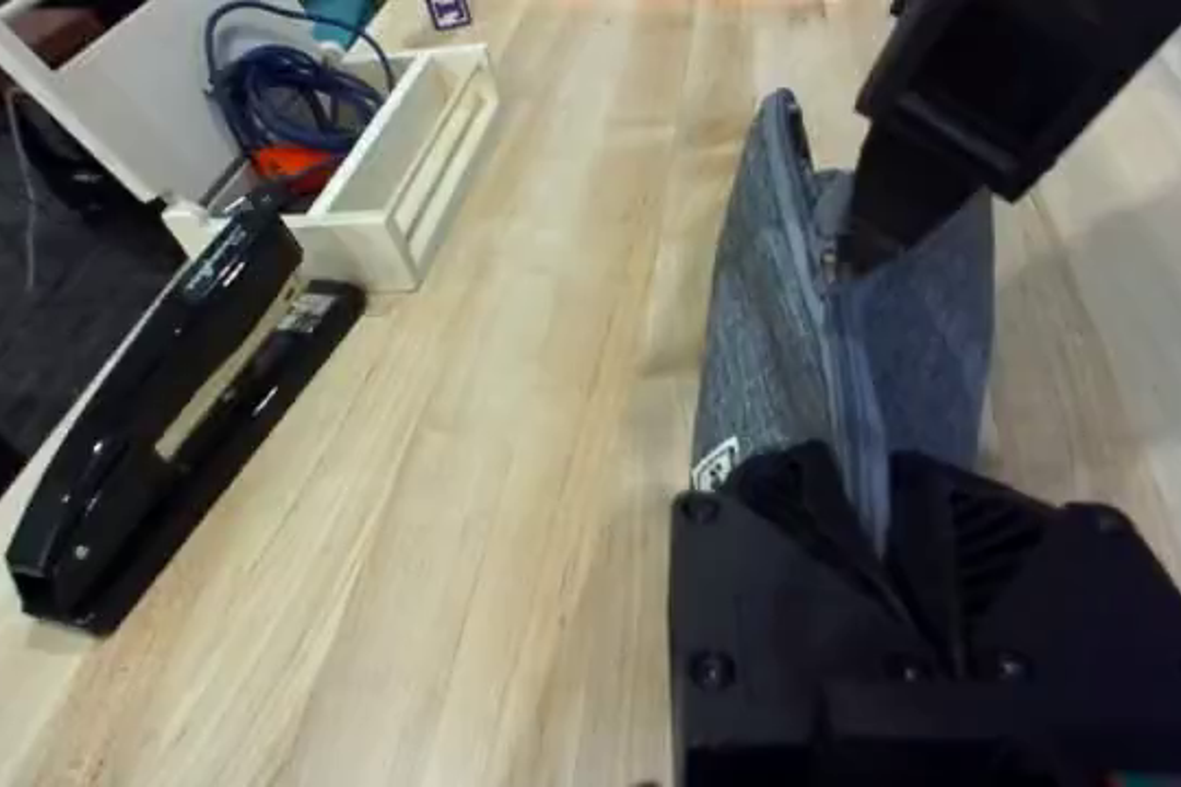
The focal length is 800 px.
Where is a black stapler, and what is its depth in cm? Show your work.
Pixel: (241, 331)
Endpoints: (24, 607), (300, 254)
Size in pixels = sqrt((300 - 24)^2 + (607 - 254)^2) = 448 px
True size ≈ 16.9 cm
Distance from the camera = focal length * true size / size in pixels = 800 * 16.9 / 448 = 30.2 cm
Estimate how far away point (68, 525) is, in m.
0.274
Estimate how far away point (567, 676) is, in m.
0.251
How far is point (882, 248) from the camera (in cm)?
19.9
